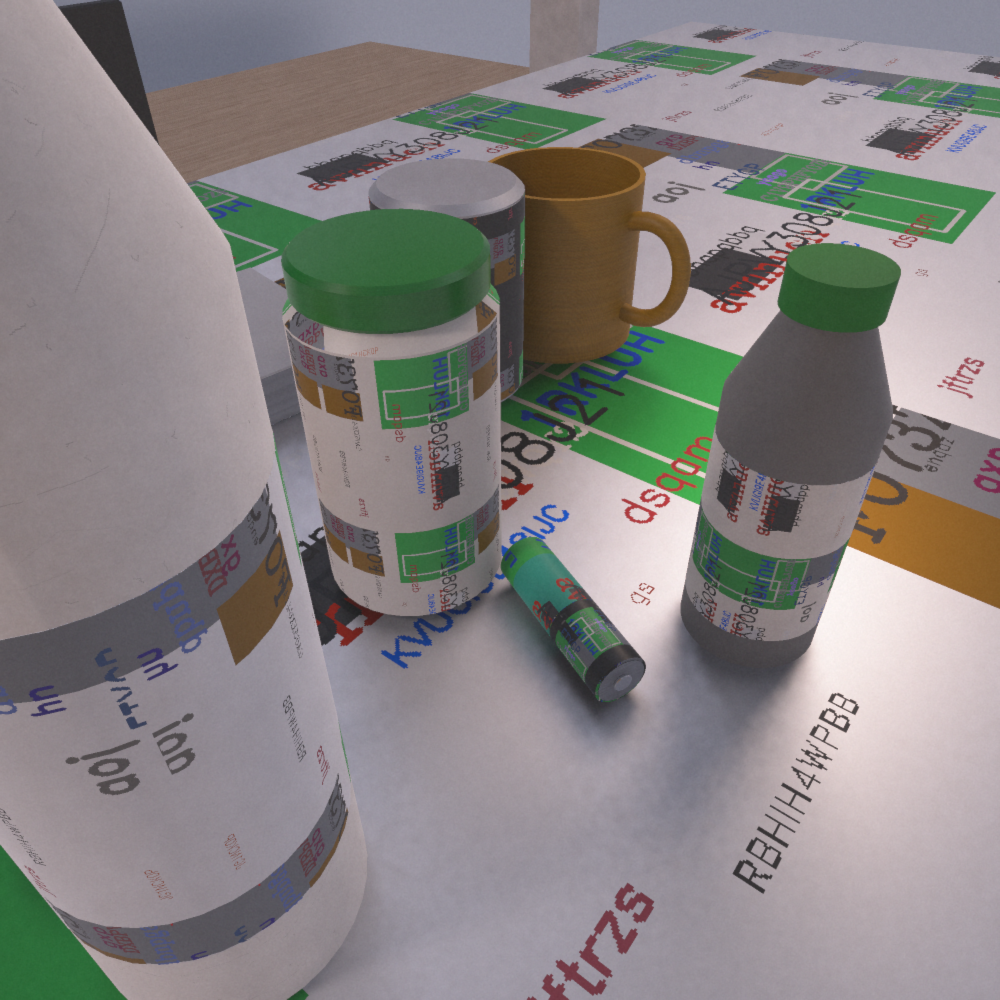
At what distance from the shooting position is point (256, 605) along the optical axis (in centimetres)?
14.2

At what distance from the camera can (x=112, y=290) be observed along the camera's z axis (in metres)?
0.10

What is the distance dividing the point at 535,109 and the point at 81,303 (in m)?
0.89

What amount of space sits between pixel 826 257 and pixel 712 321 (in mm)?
283

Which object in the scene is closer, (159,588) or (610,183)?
(159,588)

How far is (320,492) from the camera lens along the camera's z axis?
0.29 meters

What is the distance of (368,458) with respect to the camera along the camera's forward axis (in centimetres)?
26.2

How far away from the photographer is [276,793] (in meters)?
0.17

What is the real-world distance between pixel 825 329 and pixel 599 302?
23.6cm

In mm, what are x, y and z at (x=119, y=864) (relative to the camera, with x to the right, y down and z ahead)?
(-72, 69, 153)

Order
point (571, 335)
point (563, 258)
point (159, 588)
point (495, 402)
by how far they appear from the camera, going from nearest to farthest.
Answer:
point (159, 588)
point (495, 402)
point (563, 258)
point (571, 335)

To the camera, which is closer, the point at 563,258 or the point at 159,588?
the point at 159,588

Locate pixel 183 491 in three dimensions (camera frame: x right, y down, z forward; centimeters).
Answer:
(-4.6, -0.1, 11.8)

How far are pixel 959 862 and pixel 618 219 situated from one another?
32.1 centimetres

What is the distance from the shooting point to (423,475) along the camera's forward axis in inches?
10.50

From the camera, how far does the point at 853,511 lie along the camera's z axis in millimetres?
255

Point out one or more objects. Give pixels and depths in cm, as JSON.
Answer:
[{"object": "jar", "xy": [400, 402], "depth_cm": 24.7}, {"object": "bottle", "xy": [792, 459], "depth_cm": 23.7}]

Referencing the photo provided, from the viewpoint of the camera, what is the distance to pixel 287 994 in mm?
212
